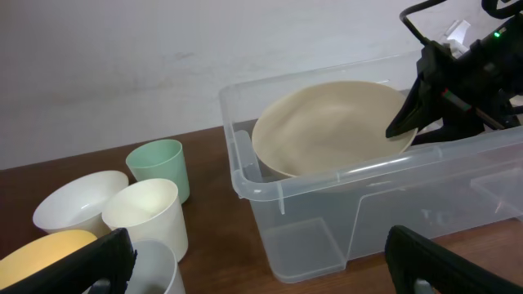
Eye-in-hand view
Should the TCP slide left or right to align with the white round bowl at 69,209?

left

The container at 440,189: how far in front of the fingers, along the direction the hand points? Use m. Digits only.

0.128

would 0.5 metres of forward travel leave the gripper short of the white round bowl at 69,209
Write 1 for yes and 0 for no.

0

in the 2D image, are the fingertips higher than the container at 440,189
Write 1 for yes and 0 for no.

0

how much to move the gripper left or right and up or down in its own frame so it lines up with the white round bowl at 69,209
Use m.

0.292 to the left, 0.187 down

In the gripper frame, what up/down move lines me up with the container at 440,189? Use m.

0.067 down

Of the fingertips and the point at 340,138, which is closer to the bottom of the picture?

the fingertips

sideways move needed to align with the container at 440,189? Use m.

0.162 to the right

